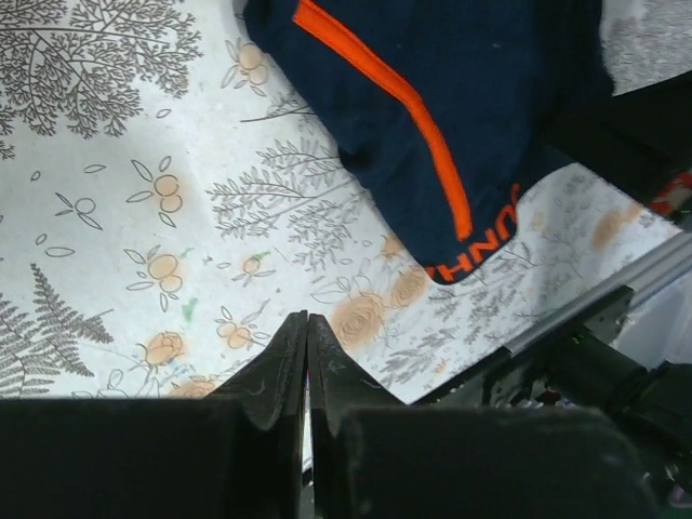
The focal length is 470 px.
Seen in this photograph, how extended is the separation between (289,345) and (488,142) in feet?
0.629

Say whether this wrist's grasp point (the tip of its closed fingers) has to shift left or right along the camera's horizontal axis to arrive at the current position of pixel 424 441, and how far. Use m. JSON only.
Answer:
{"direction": "right", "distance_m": 0.019}

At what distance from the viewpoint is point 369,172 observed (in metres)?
0.222

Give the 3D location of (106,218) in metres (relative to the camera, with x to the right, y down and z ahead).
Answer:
(-0.095, -0.016, 0.176)

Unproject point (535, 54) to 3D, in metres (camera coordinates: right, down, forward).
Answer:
(0.099, -0.107, 0.251)

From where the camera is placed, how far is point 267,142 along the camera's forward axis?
0.202 meters

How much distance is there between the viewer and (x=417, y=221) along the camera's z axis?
0.258 meters

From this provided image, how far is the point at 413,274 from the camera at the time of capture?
0.296 m

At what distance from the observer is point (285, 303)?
24.8cm

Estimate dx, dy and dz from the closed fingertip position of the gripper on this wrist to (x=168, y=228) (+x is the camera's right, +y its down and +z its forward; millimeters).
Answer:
(-63, -33, 44)

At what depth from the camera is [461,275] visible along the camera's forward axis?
299 millimetres

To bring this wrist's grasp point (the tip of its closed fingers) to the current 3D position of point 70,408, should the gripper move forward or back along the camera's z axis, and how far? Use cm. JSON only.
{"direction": "back", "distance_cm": 11.6}

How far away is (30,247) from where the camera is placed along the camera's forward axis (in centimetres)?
16.5

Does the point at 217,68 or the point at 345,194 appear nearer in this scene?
the point at 217,68

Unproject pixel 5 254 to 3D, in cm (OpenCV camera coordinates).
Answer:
(-12.5, -0.2, 16.1)

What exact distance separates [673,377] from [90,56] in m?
0.444

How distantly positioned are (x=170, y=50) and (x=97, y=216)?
0.225 ft

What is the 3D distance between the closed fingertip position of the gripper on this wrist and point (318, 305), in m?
0.114

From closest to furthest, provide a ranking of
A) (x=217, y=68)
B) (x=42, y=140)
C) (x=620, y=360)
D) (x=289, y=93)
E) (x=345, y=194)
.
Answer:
(x=42, y=140) < (x=217, y=68) < (x=289, y=93) < (x=345, y=194) < (x=620, y=360)

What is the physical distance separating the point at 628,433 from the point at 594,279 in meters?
0.137

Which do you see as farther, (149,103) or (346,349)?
(346,349)

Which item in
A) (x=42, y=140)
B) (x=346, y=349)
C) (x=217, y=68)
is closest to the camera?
(x=42, y=140)

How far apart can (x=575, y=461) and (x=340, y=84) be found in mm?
181

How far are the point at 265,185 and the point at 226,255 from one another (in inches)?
1.48

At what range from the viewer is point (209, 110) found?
18.2cm

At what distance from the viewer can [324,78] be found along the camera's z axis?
0.187 meters
